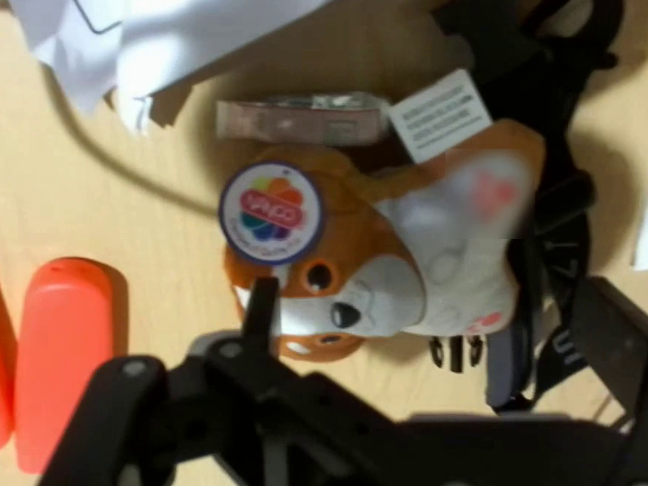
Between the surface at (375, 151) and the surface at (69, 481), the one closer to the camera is the surface at (69, 481).
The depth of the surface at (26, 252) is 0.225 metres.
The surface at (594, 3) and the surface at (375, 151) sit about 0.100 metres from each other.
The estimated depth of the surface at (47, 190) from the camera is 0.214 metres.
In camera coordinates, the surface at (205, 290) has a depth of 0.256 metres.
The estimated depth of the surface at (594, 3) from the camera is 0.209 metres.
